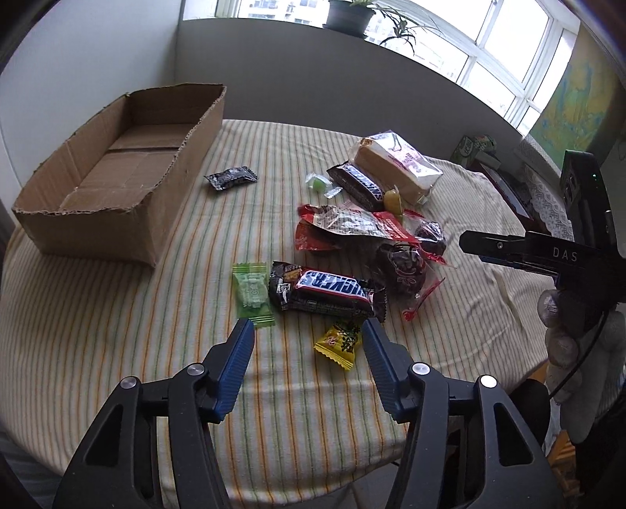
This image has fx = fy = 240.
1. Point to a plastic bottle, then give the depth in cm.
Not found.
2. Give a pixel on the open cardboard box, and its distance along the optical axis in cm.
x=117, y=172, 19.0 cm
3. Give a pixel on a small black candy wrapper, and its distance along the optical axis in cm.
x=231, y=177, 21.4 cm
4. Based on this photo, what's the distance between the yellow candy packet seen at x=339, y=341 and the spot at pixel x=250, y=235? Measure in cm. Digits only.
10.7
